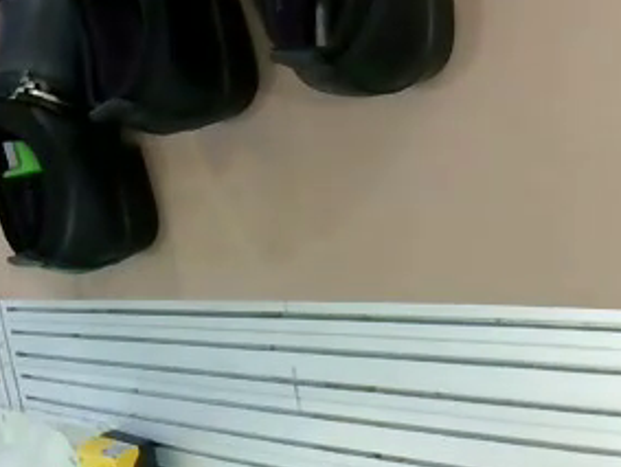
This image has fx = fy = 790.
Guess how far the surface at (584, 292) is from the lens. 38.5 cm
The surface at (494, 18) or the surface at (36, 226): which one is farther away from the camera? the surface at (36, 226)
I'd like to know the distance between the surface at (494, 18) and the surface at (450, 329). 27.2 cm
